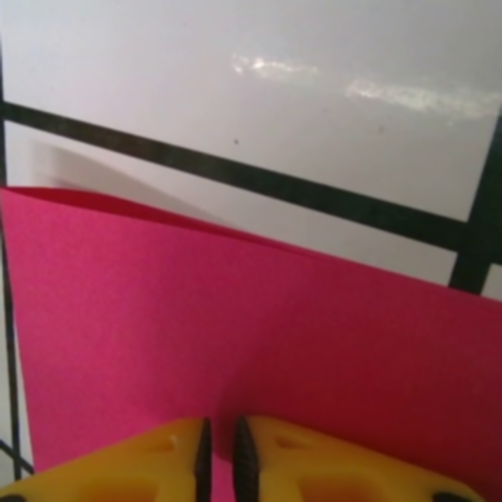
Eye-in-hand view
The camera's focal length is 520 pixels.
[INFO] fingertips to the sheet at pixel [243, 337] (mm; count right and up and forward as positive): 2, 21, 2
